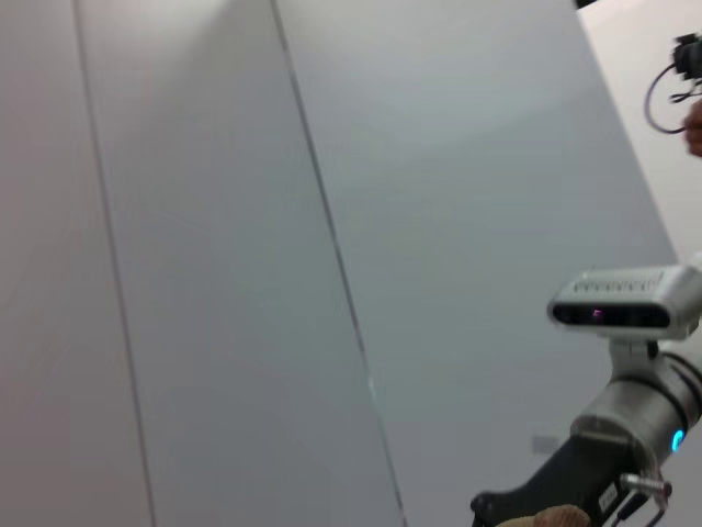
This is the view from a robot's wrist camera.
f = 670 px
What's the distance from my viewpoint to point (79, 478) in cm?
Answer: 54.6 centimeters
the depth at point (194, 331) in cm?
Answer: 68.7 centimeters
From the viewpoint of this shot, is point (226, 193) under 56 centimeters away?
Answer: No
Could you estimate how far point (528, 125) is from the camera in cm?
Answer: 84.1 centimeters
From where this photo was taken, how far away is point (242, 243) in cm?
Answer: 78.8 centimeters
